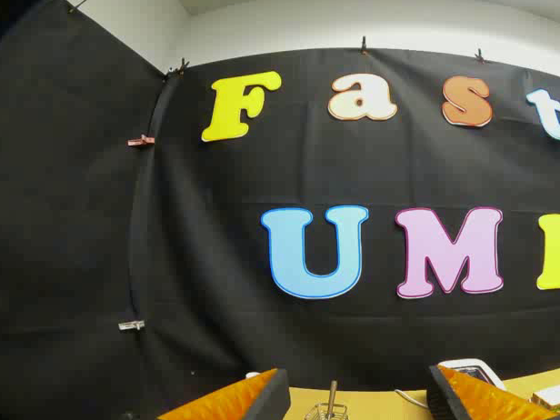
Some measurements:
Q: Please verify whether the lens is less than 200 centimeters from pixel (482,136).
(A) No
(B) Yes
A: B
Q: What distance separates pixel (297,330) from the camera?
(A) 26.0 centimeters
(B) 39.0 centimeters
(C) 58.4 centimeters
(D) 87.5 centimeters
A: D
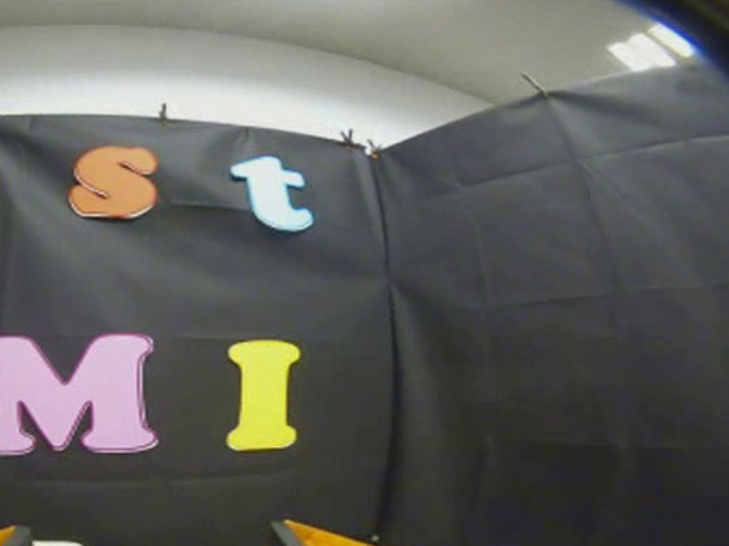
Q: Please verify whether the lens is less than 40 centimeters from pixel (452,429).
(A) No
(B) Yes
A: A
Q: What distance separates pixel (433,492) from the camera?
(A) 90.3 centimeters
(B) 41.2 centimeters
A: A
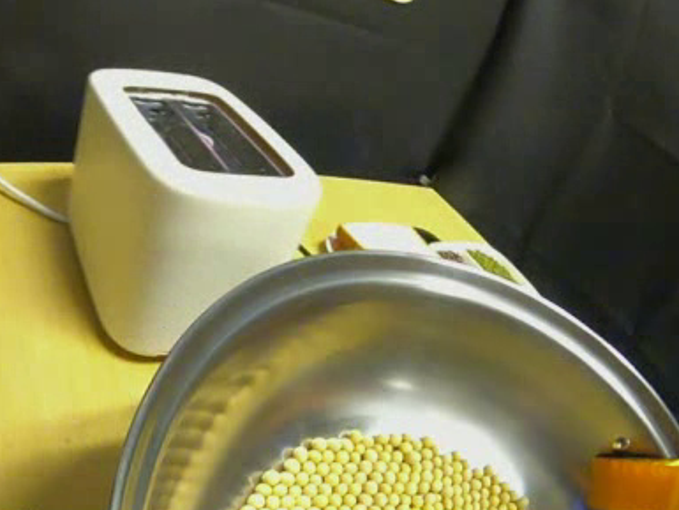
Q: Please verify whether the lens is less than 17 centimeters from pixel (39,366).
(A) No
(B) Yes
A: A
Q: What distance separates pixel (288,64) from the camera?
(A) 43.2 centimeters
(B) 81.7 centimeters
(C) 154.6 centimeters
A: B
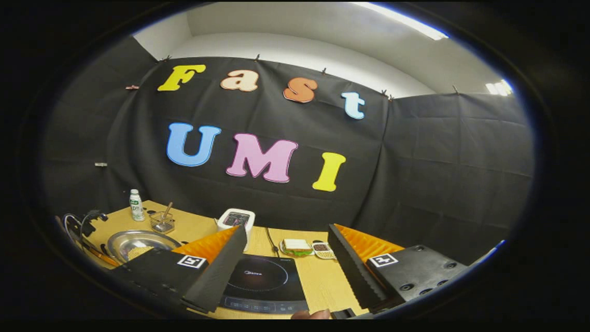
Q: Please verify whether the lens is less than 40 centimeters from pixel (182,128).
(A) Yes
(B) No
A: B
Q: What distance separates pixel (225,105) from the camera?
(A) 166.3 centimeters
(B) 112.5 centimeters
(C) 76.1 centimeters
(D) 51.4 centimeters
A: C
